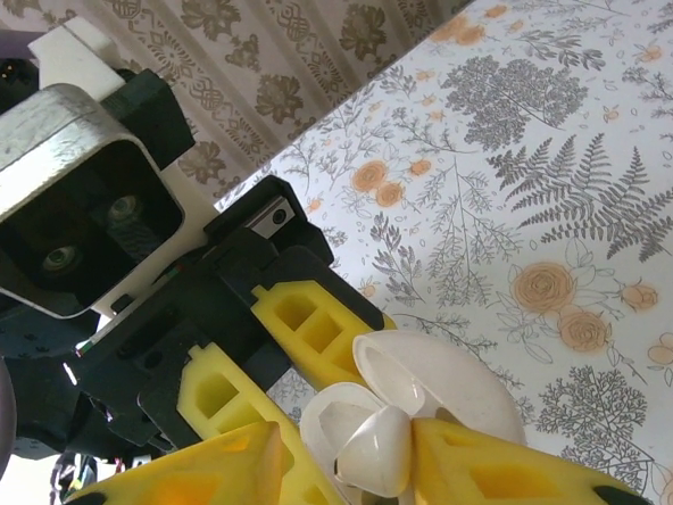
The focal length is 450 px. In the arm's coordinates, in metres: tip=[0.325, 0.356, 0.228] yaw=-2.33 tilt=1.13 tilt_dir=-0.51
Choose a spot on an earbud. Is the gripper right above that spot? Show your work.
Earbud: pixel (374, 449)
Going straight down, the gripper lands at: (347, 441)
Gap right in the image ≈ 0.009 m
Gap up in the image ≈ -0.004 m
Image right, in the arm's axes = (cos(yaw), sin(yaw)) = (cos(-2.33), sin(-2.33)) = (-0.688, -0.725)
Image up, in the arm's axes = (-sin(yaw), cos(yaw)) = (0.725, -0.688)
Move = gap right * image right + gap up * image up = 0.009 * (-0.688, -0.725) + (-0.004) * (0.725, -0.688) = (-0.009, -0.004) m
Target = tip + move = (0.325, 0.356) + (-0.009, -0.004) = (0.316, 0.352) m
Length of the move = sqrt((-0.009)^2 + (-0.004)^2) = 0.010 m
Lined up (within 0.02 m)? 0.010 < 0.02, so yes
